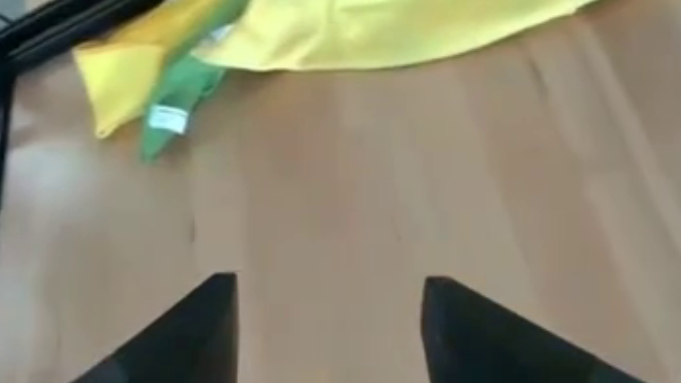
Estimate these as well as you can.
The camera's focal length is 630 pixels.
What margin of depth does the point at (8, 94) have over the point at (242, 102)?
Depth difference is 146 mm.
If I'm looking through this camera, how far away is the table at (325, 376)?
It's 424 mm away.
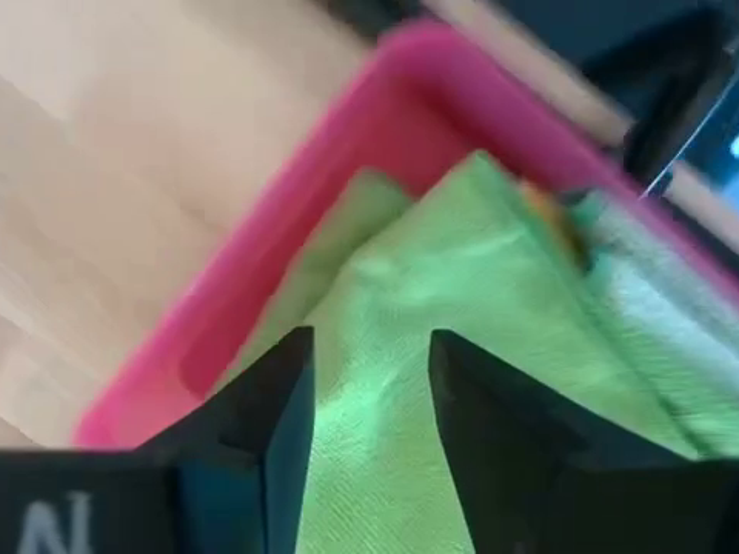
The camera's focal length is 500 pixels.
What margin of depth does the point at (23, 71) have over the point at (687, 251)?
Depth difference is 38 mm.
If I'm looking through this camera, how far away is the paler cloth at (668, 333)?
It's 154 mm away.
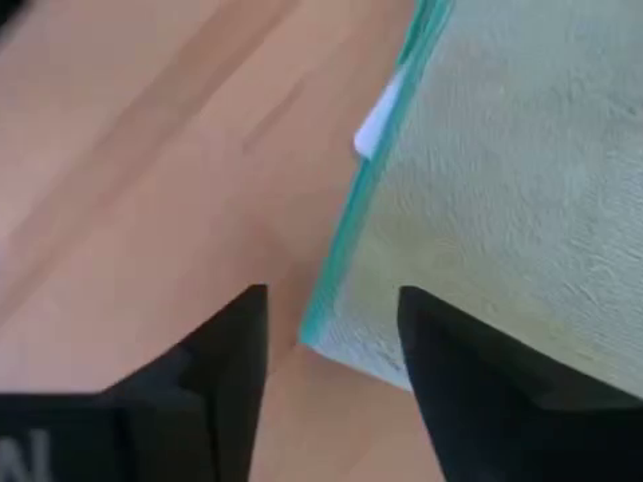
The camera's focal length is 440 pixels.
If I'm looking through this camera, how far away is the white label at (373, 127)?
It's 174 mm away.
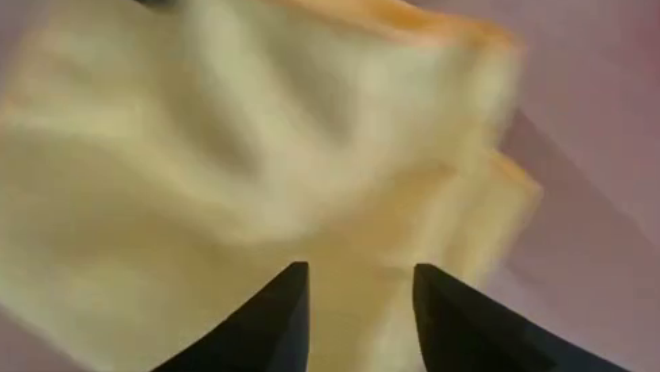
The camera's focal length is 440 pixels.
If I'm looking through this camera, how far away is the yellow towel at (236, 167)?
It's 153 mm away.
